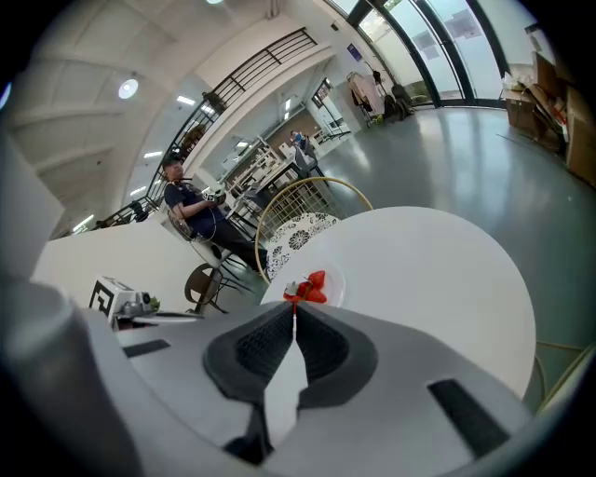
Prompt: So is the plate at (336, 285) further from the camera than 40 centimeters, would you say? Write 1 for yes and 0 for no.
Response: 0

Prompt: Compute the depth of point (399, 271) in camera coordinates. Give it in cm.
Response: 18.6 centimeters

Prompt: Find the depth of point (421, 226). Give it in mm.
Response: 197 millimeters

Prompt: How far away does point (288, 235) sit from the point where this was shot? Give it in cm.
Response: 66.2 centimeters

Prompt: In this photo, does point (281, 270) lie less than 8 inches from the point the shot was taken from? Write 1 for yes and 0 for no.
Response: 0

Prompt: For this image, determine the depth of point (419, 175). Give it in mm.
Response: 1239 millimeters

